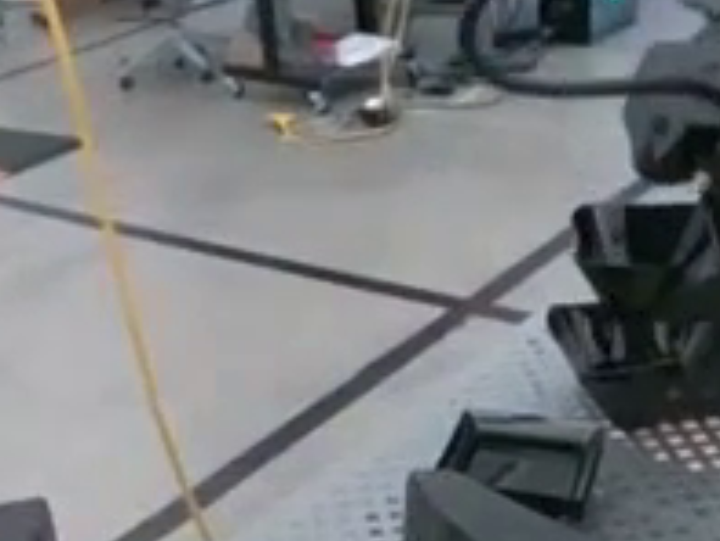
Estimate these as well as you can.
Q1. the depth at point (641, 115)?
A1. around 0.48 m

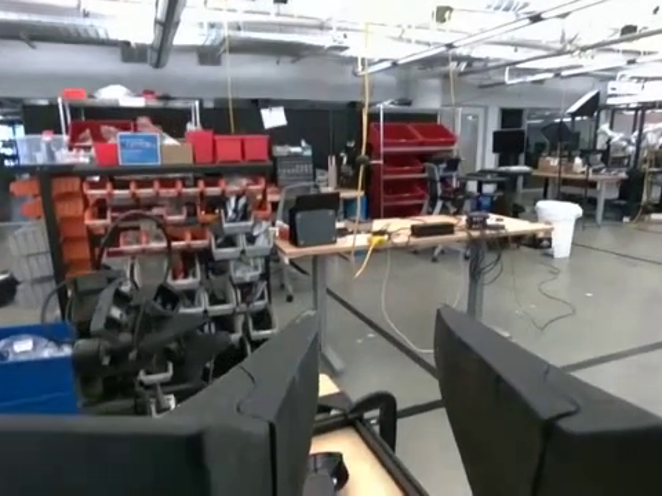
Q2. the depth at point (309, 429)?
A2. around 0.09 m

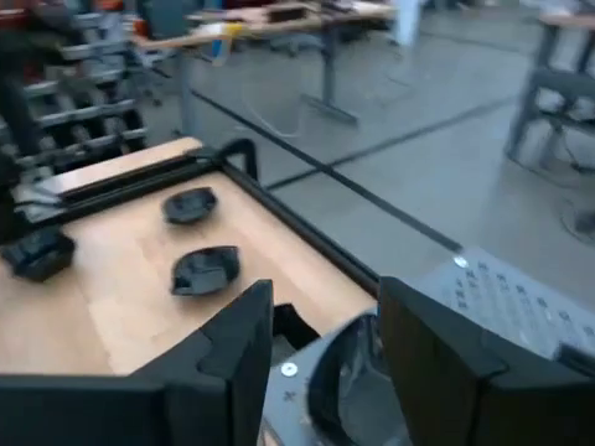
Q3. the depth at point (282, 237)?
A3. around 0.61 m

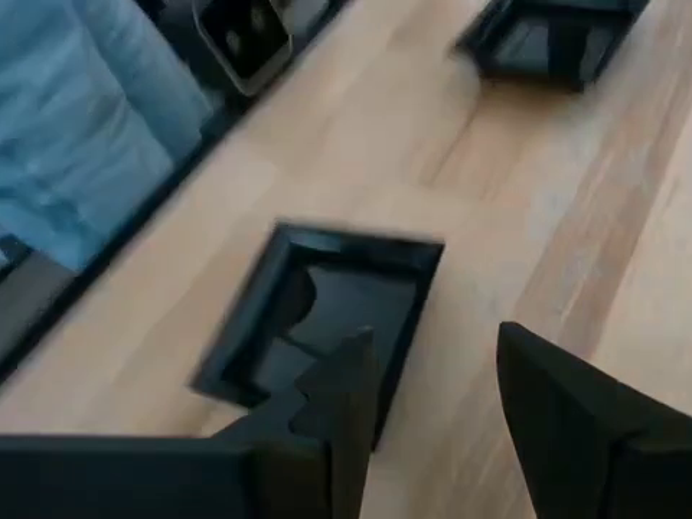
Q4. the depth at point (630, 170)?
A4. around 0.14 m

